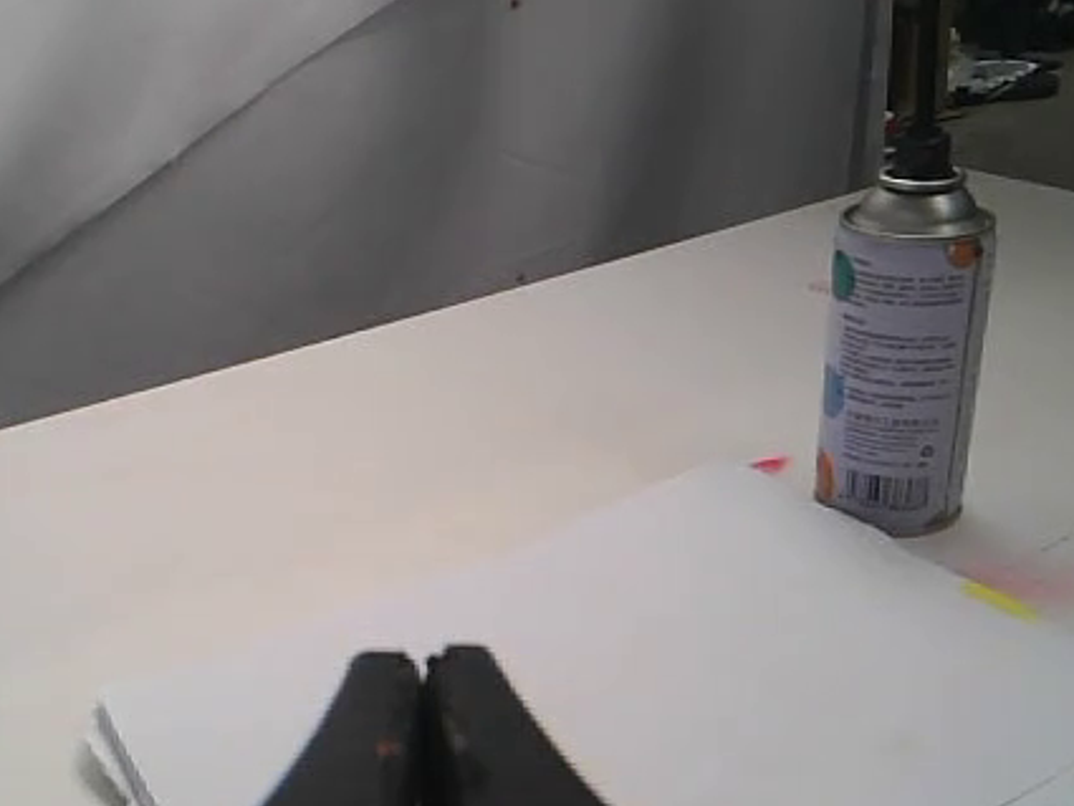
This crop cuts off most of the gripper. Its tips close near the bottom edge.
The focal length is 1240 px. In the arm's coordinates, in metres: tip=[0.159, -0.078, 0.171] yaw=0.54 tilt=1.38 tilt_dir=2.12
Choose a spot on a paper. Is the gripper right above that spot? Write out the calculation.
Paper: pixel (670, 701)
Where the gripper would land: below the picture
Offset right in the picture ~ 0.078 m
Offset up in the picture ~ 0.240 m
Picture right, in the arm's axes = (cos(yaw), sin(yaw)) = (cos(0.54), sin(0.54)) = (0.858, 0.514)
Picture up, in the arm's axes = (-sin(yaw), cos(yaw)) = (-0.514, 0.858)
Move = offset right * picture right + offset up * picture up = 0.078 * (0.858, 0.514) + 0.240 * (-0.514, 0.858) = (-0.056, 0.246) m
Goal = tip + move = (0.159, -0.078) + (-0.056, 0.246) = (0.103, 0.168) m
Distance to move = sqrt((-0.056)**2 + 0.246**2) = 0.252 m
Lined up (within 0.02 m)? 0.252 >= 0.02, so no
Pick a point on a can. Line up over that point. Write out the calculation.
Can: pixel (903, 357)
Where the gripper would land: below the picture
Offset right in the picture ~ 0.186 m
Offset up in the picture ~ 0.361 m
Picture right, in the arm's axes = (cos(yaw), sin(yaw)) = (cos(0.54), sin(0.54)) = (0.858, 0.514)
Picture up, in the arm's axes = (-sin(yaw), cos(yaw)) = (-0.514, 0.858)
Move = offset right * picture right + offset up * picture up = 0.186 * (0.858, 0.514) + 0.361 * (-0.514, 0.858) = (-0.026, 0.405) m
Goal = tip + move = (0.159, -0.078) + (-0.026, 0.405) = (0.133, 0.327) m
Distance to move = sqrt((-0.026)**2 + 0.405**2) = 0.406 m
Lined up before moving (within 0.02 m)? 0.406 >= 0.02, so no
